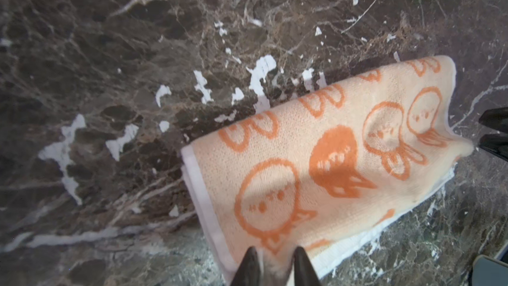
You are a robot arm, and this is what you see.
Getting the TCP in line with the orange towel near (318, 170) takes 33 millimetres right and 8 millimetres up.
The camera sees the orange towel at a depth of 142 millimetres.
